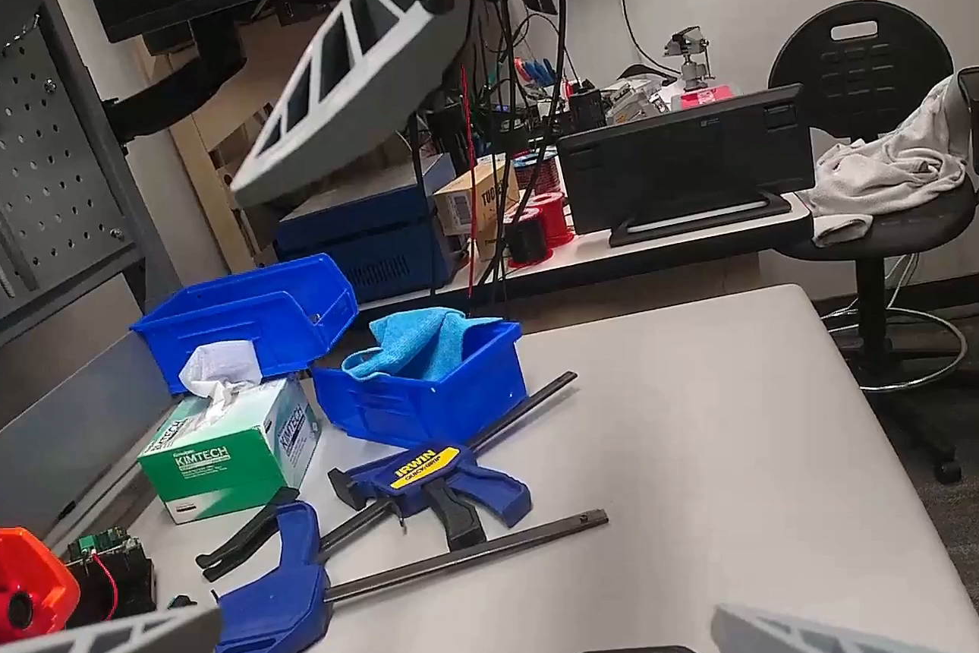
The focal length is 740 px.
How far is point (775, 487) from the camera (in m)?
0.471
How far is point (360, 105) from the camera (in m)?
0.158
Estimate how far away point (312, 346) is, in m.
0.662
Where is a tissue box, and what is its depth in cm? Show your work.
Location: (225, 464)
Endpoints: (142, 468), (319, 431)
Apparent size = sqrt((319 - 142)^2 + (468 - 431)^2) = 181 px
True size: about 16.0 cm
Distance = focal length * true size / apparent size = 740 * 16.0 / 181 = 65.4 cm
